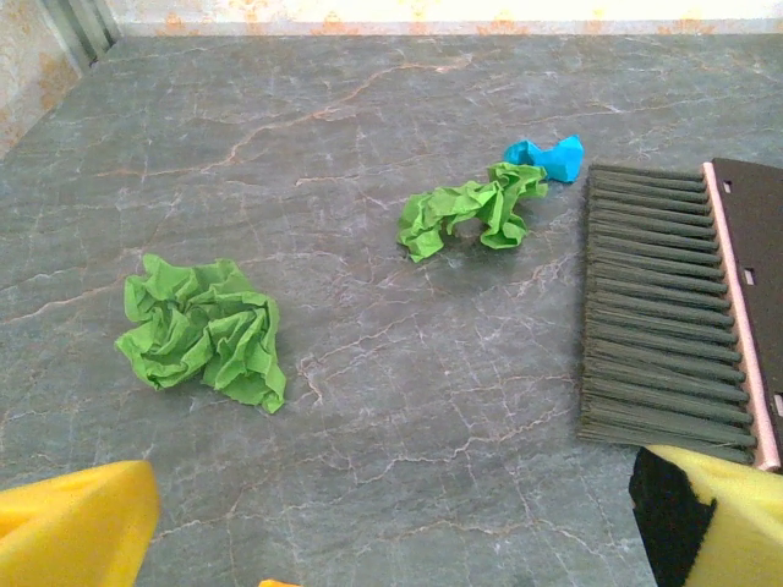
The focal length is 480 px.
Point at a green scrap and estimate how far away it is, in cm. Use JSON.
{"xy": [202, 318], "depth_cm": 18.1}
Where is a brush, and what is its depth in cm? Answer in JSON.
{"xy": [683, 366], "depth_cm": 17.2}
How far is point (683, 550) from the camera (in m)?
0.079
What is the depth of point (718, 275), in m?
0.194
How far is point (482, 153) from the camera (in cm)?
27.1
